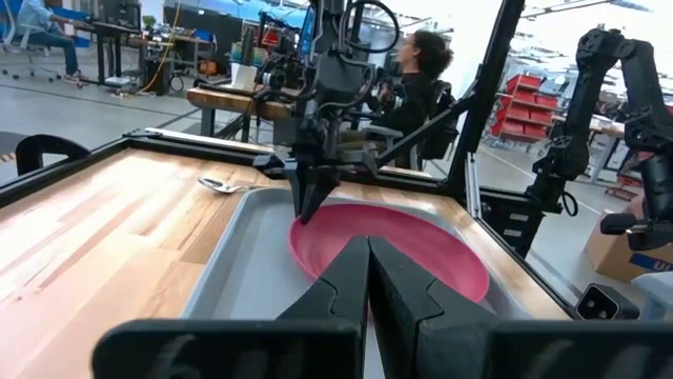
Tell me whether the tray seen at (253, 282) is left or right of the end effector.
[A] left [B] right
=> [A] left
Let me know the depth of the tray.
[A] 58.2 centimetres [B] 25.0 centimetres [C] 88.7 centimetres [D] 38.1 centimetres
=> [D] 38.1 centimetres
